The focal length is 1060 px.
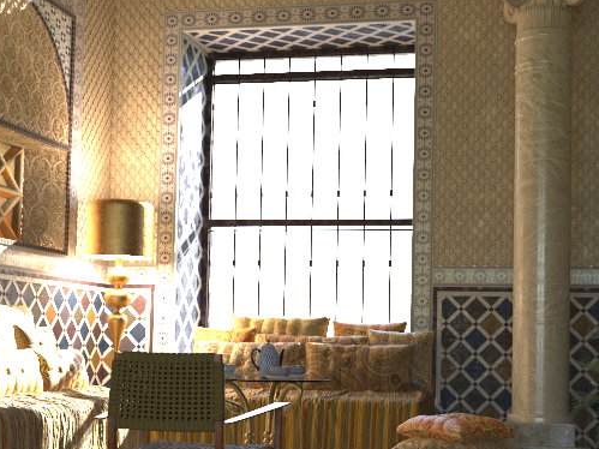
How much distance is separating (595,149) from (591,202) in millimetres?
578

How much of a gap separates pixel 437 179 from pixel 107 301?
3.91 meters

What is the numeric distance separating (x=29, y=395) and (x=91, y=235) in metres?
2.97

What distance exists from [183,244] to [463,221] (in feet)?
11.2

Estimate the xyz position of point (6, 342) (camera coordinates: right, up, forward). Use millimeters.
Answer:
(-2566, -1041, 9357)

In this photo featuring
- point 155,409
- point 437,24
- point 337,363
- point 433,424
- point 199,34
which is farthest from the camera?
point 199,34

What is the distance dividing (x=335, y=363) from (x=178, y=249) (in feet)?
8.70

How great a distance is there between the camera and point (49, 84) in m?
11.4

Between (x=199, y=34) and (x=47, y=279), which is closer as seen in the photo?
(x=47, y=279)

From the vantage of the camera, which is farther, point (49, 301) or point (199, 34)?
point (199, 34)

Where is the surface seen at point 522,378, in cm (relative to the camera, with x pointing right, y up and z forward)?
(225, -155, 1057)

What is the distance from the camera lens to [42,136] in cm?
1123

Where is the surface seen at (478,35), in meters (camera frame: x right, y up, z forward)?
(2.01, 2.11, 11.99)

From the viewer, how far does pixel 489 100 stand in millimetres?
11868

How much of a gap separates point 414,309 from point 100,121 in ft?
14.1

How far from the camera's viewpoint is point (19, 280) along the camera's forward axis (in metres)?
10.7

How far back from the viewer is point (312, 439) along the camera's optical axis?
415 inches

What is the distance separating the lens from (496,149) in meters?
11.8

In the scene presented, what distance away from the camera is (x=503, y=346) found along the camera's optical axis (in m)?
11.5

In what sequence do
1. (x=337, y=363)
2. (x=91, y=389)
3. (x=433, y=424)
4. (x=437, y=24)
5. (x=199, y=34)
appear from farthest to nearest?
(x=199, y=34), (x=437, y=24), (x=337, y=363), (x=91, y=389), (x=433, y=424)

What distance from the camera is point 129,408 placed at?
5.66 metres

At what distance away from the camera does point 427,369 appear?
1120cm
